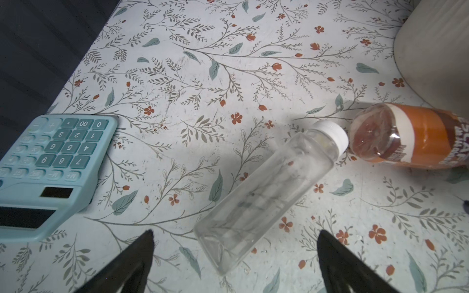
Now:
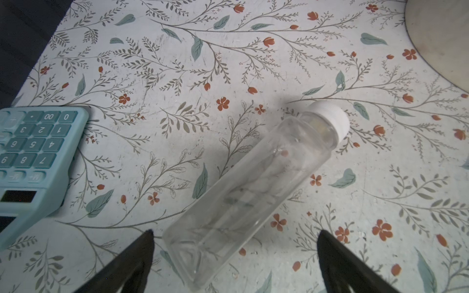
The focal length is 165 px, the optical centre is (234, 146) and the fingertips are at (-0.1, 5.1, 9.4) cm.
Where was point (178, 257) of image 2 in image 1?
[206, 247]
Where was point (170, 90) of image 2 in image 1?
[190, 104]
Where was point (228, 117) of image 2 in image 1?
[241, 130]
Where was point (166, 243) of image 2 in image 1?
[193, 236]
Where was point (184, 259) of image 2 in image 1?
[210, 250]
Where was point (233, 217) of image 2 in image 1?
[247, 218]
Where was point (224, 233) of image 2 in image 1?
[238, 232]
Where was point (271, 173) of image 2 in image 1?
[279, 181]
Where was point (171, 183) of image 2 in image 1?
[189, 187]
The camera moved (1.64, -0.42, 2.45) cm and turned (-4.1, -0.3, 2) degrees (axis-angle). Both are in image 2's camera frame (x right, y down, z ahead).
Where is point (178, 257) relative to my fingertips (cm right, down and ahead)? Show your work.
Same point in image 1: (206, 247)
Lens distortion: small
With the camera's turn undone = (206, 247) rotated by (4.1, 0.3, -2) degrees = (211, 232)
Shift in x = 211 - 178 = 33 px
Pixels from centre = 211 - 234 = -23 px
Depth = (focal length * move right - pixels from centre * move ahead) / shift = (165 * 1.64 - (-23) * 2.45) / 33 = (270.6 - (-56.35)) / 33 = 326.95 / 33 = 9.9 cm
Right of the camera ~ -3.4 cm
Down from the camera ~ 6.2 cm
From the fingertips = (right, down, depth) - fingertips = (-3.4, 6.2, 9.9) - (-0.1, 5.1, 9.4) = (-3.3, 1.1, 0.5) cm
If I closed now, would that point be between the fingertips? maybe
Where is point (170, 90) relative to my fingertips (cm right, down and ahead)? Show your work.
Same point in image 1: (190, 104)
Lens distortion: small, but non-square pixels can throw off triangulation
Depth ~ 21.0 cm
Right of the camera ~ -8.2 cm
Down from the camera ~ -6.7 cm
From the fingertips = (right, down, depth) - fingertips = (-8.2, -6.7, 21.0) - (-0.1, 5.1, 9.4) = (-8.1, -11.8, 11.6) cm
If I closed now, would that point be between the fingertips? no
